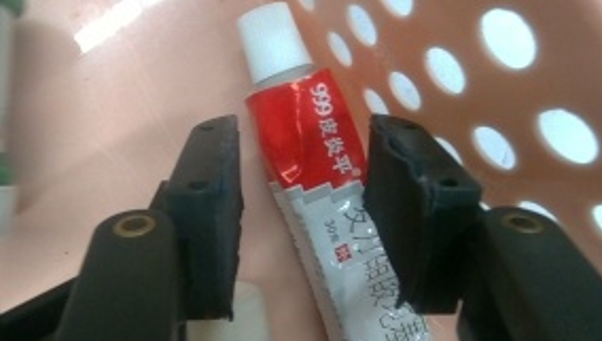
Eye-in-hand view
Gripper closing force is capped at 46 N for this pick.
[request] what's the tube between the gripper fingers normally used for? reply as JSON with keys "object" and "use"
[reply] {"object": "tube", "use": "holding and squeezing out a cream or ointment"}
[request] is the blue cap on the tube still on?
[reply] cap's on, but it's white, not blue
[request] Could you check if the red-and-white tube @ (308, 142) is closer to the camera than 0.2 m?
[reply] Yes
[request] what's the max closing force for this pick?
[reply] 46 N
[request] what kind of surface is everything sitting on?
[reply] orange-brown surface, holes on one side
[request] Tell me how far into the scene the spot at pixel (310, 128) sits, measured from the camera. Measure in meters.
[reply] Around 0.107 m
